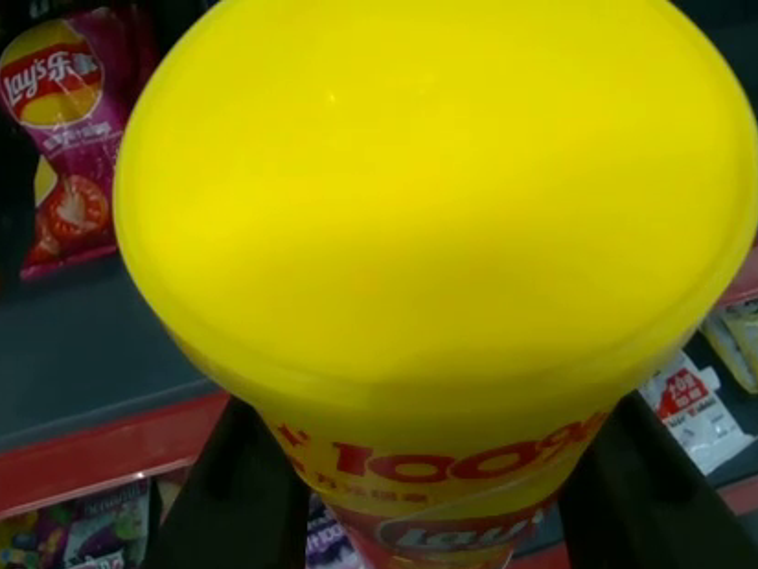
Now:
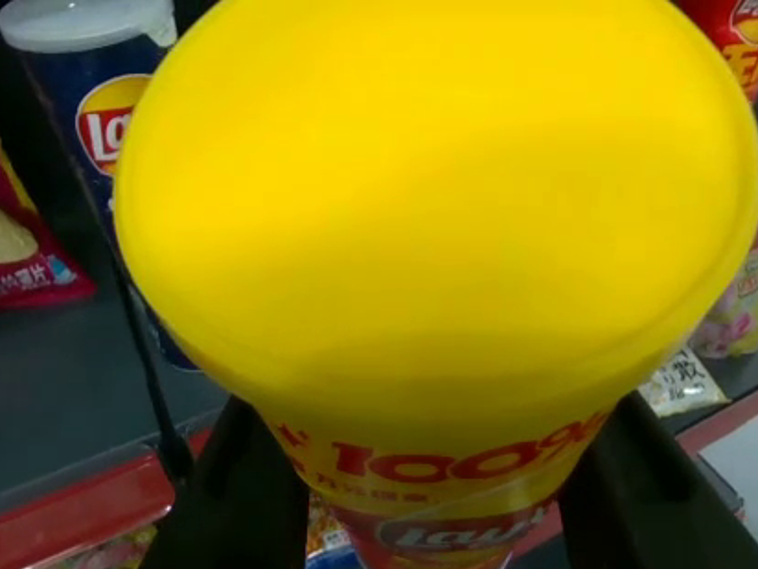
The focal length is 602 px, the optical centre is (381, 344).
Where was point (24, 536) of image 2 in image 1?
[163, 436]
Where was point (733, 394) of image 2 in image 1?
out of view
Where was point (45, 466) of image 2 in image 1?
[185, 377]
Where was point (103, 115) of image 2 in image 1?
hidden
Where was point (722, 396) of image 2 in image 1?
out of view
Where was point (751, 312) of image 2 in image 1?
out of view
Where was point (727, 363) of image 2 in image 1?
out of view
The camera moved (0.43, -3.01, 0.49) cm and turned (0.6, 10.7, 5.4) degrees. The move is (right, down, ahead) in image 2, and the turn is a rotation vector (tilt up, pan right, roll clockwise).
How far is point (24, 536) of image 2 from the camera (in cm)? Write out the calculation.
In image 1: (163, 436)
Lens distortion: small
Corrected for the turn = (163, 436) rotated by (-0.6, -10.7, -5.4) degrees = (36, 479)
Disparity in y = 479 − 536 = -57 px
Pixels from centre = 479 − 344 = 135 px
Depth = (focal length × move down − pixels from centre × move ahead) / disparity = (602 × (-3.01) − 135 × 0.49) / (-57) = (-1812.02 − 66.15) / (-57) = -1878.17 / (-57) = 33.0 cm
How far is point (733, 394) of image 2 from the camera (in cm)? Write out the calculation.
In image 1: out of view, so can't triangulate
Depth ≈ 87.1 cm
